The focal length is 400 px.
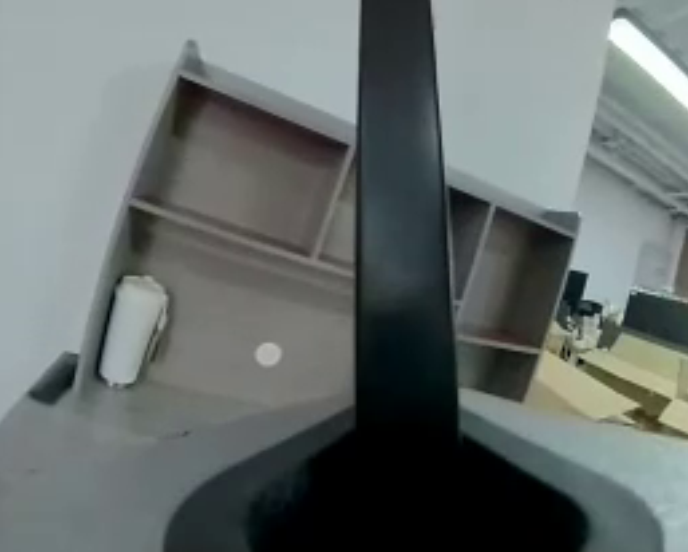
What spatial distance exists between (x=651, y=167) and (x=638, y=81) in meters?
1.828

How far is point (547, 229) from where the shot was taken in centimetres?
85.7

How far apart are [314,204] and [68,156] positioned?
0.476 meters

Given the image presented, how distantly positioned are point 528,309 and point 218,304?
691 millimetres

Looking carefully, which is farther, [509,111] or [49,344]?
[509,111]

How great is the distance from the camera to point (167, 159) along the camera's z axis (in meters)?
0.709

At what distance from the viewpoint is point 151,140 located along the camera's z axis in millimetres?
578

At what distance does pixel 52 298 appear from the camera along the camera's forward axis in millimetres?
707

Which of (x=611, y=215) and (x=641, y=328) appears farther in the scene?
(x=611, y=215)

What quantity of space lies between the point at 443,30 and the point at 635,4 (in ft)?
6.806

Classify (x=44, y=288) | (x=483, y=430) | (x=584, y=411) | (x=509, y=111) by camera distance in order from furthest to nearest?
(x=584, y=411), (x=509, y=111), (x=44, y=288), (x=483, y=430)

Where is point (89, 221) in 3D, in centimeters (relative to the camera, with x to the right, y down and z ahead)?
(-47.3, -8.6, 69.9)

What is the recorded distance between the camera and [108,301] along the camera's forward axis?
66.7 cm

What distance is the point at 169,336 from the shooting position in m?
0.777

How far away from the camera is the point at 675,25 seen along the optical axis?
5.524ft

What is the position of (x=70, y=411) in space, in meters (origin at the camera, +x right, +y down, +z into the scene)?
(-0.422, 0.221, 0.584)

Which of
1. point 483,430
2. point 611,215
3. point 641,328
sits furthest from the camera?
point 611,215

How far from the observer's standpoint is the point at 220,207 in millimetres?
751

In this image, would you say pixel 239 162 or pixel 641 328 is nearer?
pixel 239 162

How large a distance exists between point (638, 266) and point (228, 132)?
5.593 meters

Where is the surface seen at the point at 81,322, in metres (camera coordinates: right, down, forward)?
(-0.499, 0.103, 0.731)

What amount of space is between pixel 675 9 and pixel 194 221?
2774 mm

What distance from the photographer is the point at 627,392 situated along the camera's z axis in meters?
1.801
